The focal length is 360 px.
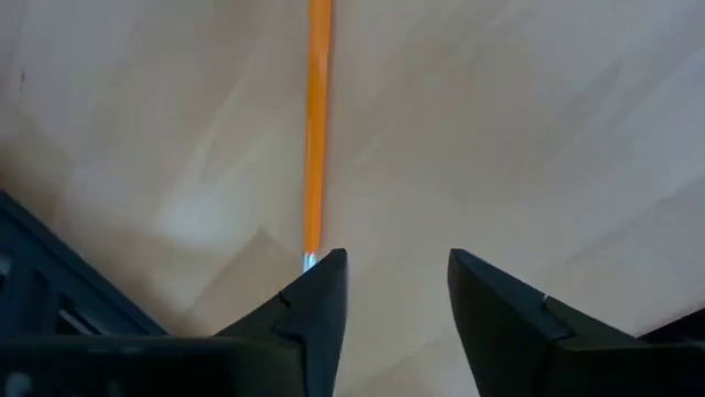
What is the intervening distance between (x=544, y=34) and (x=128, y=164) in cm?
19.3

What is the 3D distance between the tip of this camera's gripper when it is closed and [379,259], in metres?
0.05

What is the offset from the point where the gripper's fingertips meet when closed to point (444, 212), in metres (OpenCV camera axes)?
(0.026, -0.015, 0.036)

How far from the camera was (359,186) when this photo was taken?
0.496ft

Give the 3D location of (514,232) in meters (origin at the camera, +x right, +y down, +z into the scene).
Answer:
(0.063, 0.012, 0.141)

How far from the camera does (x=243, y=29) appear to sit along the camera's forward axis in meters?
0.14

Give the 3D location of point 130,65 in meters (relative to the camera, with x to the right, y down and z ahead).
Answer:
(-0.102, -0.062, 0.159)

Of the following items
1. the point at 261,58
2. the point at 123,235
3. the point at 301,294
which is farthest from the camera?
the point at 123,235

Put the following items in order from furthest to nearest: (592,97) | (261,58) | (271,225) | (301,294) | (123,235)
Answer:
(123,235) > (271,225) > (261,58) > (592,97) > (301,294)

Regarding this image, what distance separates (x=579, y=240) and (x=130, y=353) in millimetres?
147

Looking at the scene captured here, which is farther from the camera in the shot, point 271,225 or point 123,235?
point 123,235

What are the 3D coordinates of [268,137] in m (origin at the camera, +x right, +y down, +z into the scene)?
(-0.038, -0.028, 0.154)

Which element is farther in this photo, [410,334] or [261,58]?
[410,334]

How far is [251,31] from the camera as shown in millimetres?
139

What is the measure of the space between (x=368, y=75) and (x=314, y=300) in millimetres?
91

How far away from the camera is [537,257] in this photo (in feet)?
0.47

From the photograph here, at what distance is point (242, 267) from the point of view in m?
0.19

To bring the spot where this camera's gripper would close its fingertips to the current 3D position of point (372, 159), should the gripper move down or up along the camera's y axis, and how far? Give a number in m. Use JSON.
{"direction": "up", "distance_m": 0.037}

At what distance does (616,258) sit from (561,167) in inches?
1.69

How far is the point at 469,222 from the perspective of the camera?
144 millimetres

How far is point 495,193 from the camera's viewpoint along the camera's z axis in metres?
0.14

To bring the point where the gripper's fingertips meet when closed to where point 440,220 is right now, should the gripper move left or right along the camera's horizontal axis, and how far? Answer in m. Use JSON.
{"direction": "right", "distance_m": 0.025}

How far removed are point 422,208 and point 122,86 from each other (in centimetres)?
14.8

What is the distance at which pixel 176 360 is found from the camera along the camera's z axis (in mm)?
35

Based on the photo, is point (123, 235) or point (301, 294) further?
point (123, 235)

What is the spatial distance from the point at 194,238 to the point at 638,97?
198 mm

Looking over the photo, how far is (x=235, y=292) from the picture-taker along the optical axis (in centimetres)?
19.5
